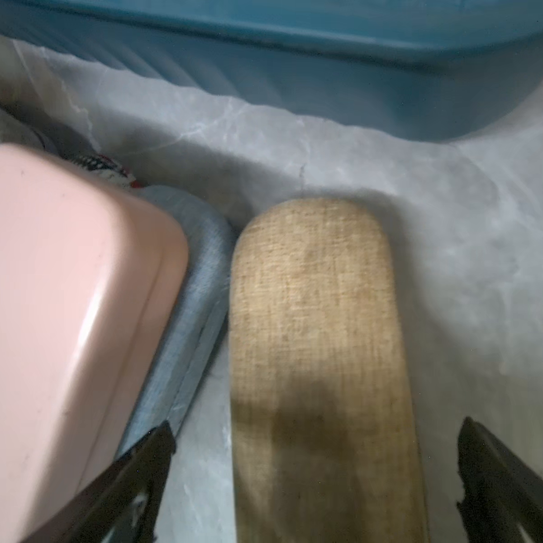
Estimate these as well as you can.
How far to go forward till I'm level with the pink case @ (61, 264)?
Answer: 1.3 centimeters
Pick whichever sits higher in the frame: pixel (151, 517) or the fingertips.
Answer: the fingertips
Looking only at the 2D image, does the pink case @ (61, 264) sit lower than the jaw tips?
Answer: no
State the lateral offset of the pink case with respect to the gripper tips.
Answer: 6.9 centimeters left
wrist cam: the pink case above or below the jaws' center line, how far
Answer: 5.2 centimeters up
